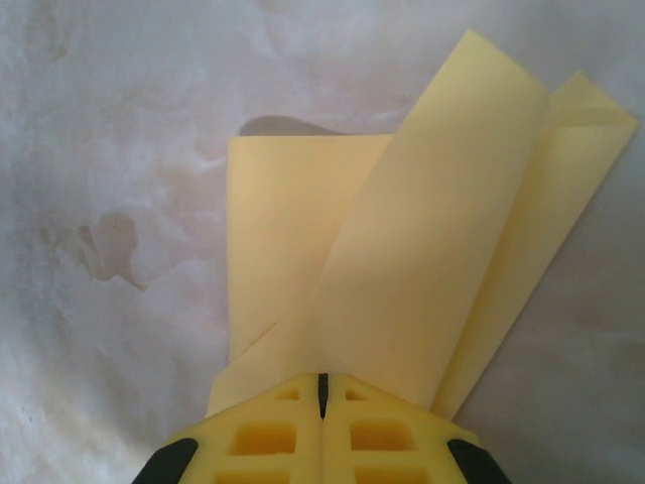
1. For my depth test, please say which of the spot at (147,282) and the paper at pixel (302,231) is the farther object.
spot at (147,282)
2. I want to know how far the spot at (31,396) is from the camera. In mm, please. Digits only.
198
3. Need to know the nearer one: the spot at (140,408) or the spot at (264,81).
spot at (264,81)
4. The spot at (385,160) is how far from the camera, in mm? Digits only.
79
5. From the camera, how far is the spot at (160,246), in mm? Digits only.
127
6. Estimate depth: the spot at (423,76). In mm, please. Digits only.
76
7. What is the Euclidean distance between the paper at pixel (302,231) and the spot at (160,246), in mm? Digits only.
59
